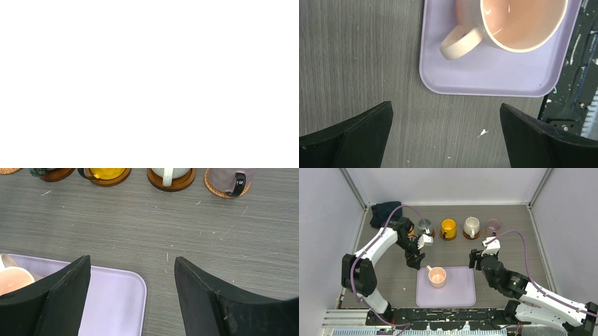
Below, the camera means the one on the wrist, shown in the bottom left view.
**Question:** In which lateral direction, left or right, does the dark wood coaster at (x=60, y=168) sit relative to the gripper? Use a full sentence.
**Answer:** In this image, the dark wood coaster at (x=60, y=168) sits on the gripper's left.

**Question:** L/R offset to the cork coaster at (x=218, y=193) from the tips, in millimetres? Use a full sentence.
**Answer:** Measured left/right from the fingertips, the cork coaster at (x=218, y=193) sits 176 mm right.

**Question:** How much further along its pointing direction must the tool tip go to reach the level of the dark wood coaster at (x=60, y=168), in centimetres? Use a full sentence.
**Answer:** In the gripper's forward direction, the gap from the tips to the dark wood coaster at (x=60, y=168) measures 34.1 cm.

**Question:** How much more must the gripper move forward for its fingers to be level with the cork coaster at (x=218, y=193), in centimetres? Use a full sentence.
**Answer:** The fingertips would draw level with the cork coaster at (x=218, y=193) after a forward move of 25.2 cm.

